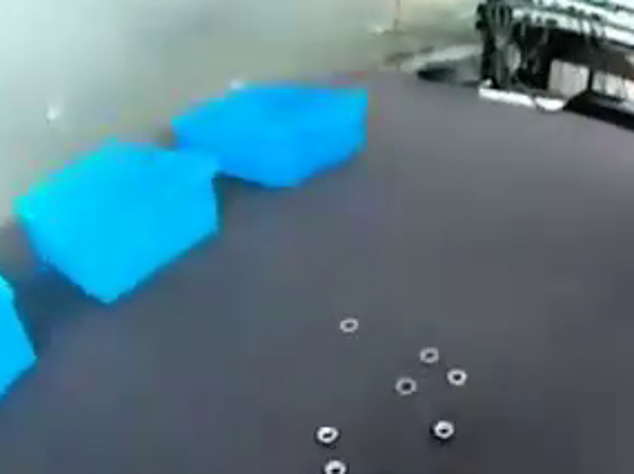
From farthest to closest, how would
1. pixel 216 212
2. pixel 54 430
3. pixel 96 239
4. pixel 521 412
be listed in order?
1. pixel 216 212
2. pixel 96 239
3. pixel 54 430
4. pixel 521 412

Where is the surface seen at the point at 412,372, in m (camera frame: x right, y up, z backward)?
(0.045, -0.064, -0.213)

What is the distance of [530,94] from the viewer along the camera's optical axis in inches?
23.69

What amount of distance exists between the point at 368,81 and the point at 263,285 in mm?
525

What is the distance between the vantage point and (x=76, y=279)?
0.301m

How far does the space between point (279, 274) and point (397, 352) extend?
99 millimetres

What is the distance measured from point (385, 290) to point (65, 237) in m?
0.203

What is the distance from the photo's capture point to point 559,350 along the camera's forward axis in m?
0.213

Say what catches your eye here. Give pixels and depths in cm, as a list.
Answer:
- small metal fasteners [405, 386]: 20.7 cm

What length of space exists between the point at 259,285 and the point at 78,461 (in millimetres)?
146

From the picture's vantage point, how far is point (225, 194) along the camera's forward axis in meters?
0.404

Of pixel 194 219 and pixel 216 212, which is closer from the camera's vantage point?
pixel 194 219

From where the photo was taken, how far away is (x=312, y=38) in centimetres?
83.1

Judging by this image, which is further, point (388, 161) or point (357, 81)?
point (357, 81)

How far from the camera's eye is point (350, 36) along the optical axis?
90.9cm

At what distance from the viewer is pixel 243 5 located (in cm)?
68.4

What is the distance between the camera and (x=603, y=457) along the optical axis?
156 mm

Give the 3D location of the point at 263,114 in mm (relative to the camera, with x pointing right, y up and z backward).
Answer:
(-63, 139, -523)
